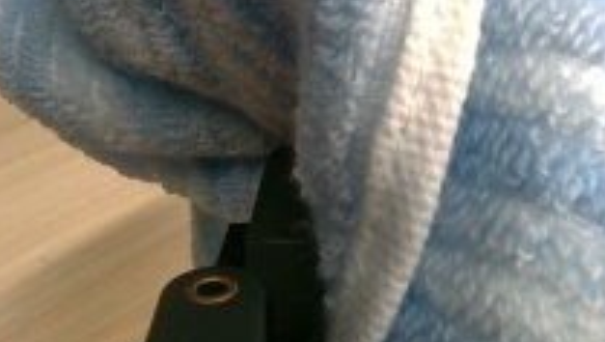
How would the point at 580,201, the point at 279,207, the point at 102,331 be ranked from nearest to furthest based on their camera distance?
the point at 580,201, the point at 279,207, the point at 102,331

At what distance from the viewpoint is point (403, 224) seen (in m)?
0.067

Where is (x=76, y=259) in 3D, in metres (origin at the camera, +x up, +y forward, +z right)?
(-0.038, 0.278, -0.096)

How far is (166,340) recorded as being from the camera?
66 mm

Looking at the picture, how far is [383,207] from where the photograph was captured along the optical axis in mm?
68

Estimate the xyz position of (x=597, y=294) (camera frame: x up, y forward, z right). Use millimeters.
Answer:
(-13, 63, 30)

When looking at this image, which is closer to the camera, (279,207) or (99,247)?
(279,207)

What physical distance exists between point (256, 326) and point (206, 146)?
0.043 meters

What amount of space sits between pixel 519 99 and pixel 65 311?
246 mm

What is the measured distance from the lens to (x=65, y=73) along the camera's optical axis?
9.7 centimetres

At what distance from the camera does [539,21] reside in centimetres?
6.3

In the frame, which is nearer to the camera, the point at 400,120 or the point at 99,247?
the point at 400,120

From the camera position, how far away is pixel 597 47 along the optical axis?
6.2cm

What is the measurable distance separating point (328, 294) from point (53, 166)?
9.61 inches

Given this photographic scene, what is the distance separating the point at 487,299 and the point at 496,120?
19 millimetres

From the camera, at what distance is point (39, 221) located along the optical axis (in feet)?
0.918

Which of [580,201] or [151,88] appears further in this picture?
[151,88]

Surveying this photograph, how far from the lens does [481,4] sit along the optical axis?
0.063m

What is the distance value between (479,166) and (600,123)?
0.042 feet

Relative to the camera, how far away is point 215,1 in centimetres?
8.2

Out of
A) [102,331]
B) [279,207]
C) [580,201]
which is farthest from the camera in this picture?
[102,331]

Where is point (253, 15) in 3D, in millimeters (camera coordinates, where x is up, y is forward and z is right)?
(20, 80, -6)
